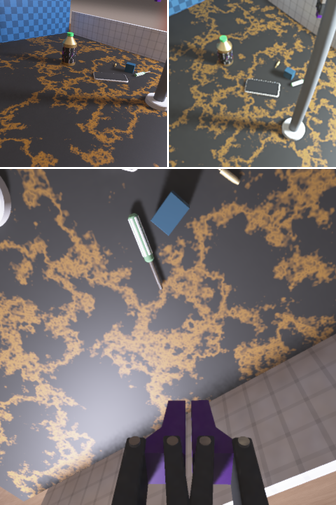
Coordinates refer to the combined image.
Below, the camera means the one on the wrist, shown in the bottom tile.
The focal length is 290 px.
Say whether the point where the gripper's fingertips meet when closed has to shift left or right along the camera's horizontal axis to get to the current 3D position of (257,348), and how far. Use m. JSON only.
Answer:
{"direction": "right", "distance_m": 0.145}

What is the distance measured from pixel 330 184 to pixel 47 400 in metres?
0.600

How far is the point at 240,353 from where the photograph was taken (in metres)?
0.505

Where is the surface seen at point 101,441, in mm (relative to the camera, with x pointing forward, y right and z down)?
(633, -144, 228)

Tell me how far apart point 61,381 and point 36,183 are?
338mm

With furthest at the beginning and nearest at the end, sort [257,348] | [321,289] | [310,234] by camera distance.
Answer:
[257,348] → [321,289] → [310,234]

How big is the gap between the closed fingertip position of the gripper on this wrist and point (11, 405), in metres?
0.571

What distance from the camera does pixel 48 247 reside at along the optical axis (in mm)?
438

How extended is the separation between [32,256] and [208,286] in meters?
0.273

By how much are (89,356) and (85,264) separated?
16.9 cm

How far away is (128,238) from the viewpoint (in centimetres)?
42.4

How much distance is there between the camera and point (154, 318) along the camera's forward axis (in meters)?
0.483

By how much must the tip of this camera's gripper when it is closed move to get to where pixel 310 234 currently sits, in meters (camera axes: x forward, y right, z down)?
(0.261, 0.192, -0.184)

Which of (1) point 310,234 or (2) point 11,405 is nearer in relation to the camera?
(1) point 310,234

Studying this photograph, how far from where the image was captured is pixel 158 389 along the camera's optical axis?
1.819ft

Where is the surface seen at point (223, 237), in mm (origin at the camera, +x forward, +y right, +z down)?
(415, 79, -144)

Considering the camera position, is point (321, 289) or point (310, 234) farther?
point (321, 289)

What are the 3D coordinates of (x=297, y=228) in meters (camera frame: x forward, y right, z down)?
(0.402, 0.183, -0.153)

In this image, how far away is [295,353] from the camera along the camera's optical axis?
1.634ft

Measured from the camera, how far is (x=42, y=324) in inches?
19.80

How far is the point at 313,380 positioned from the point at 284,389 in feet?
0.174

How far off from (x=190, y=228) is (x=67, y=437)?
50.2cm

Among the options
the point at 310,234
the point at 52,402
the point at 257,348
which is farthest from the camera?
the point at 52,402

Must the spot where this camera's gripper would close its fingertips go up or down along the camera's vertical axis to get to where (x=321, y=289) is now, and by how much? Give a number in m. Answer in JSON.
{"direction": "up", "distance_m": 0.113}

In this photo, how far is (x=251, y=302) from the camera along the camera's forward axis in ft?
1.505

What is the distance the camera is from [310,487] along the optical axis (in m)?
2.037
